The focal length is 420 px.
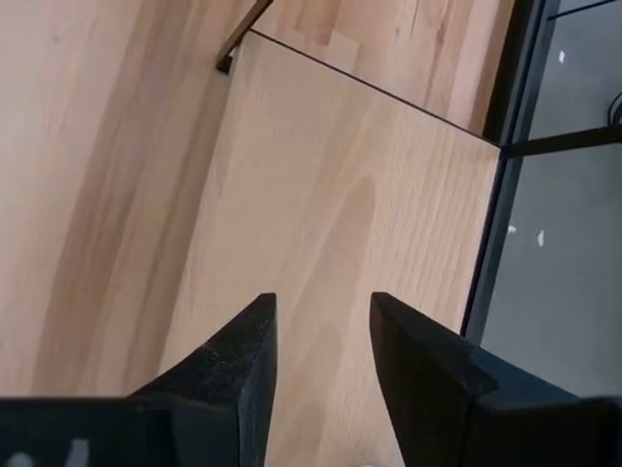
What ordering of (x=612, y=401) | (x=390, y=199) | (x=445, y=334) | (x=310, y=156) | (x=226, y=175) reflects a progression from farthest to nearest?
1. (x=390, y=199)
2. (x=310, y=156)
3. (x=226, y=175)
4. (x=445, y=334)
5. (x=612, y=401)

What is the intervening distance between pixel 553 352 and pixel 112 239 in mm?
1981

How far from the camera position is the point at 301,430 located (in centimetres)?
25.0

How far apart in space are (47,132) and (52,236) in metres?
0.06

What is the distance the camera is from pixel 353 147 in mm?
251

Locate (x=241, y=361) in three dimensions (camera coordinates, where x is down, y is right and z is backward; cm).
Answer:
(2.1, -1.1, -6.7)

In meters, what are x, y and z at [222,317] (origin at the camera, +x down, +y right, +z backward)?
(0.044, -0.047, -0.219)

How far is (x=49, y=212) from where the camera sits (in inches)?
8.53

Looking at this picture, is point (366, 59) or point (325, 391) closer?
point (325, 391)

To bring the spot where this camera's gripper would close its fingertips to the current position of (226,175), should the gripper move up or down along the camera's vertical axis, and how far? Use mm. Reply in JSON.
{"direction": "up", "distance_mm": 49}

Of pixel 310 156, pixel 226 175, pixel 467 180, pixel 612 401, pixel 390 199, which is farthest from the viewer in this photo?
pixel 467 180

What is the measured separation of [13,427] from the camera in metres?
0.03

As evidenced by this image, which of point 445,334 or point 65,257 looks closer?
point 445,334

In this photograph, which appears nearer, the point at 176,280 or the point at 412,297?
the point at 176,280

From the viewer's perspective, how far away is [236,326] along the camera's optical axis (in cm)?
8.2

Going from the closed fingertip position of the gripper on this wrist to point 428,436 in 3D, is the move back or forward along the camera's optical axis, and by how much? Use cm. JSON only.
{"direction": "back", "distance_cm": 3.5}

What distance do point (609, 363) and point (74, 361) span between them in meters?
2.36

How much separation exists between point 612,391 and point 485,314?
220.6 centimetres

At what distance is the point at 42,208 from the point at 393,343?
8.19 inches

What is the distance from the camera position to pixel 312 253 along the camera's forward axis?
244 millimetres

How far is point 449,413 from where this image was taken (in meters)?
0.07

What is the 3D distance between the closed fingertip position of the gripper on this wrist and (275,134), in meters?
0.14

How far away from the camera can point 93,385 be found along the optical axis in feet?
0.77

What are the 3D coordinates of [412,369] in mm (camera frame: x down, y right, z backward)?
(26, 19, -80)

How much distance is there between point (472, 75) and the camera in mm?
351

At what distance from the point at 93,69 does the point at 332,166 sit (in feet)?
0.47

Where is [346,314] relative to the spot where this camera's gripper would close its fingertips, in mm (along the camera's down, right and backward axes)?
(31, 17, -150)
